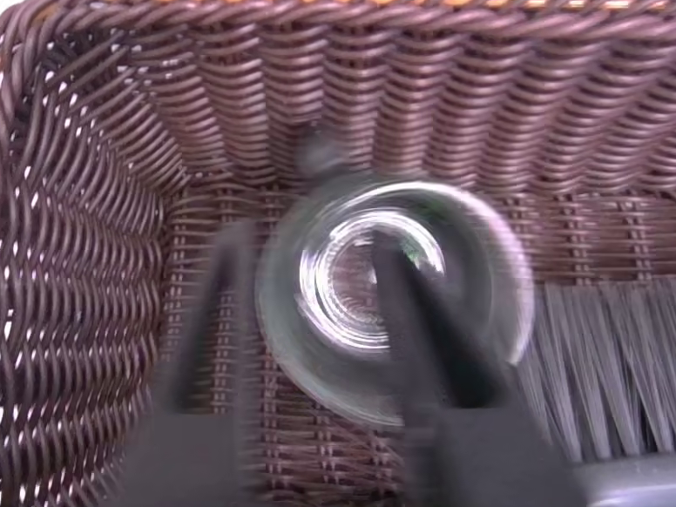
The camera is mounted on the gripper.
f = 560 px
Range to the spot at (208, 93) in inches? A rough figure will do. 7 inches.
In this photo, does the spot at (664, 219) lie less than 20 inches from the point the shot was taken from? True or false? True.
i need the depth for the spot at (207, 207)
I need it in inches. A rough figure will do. 9 inches.
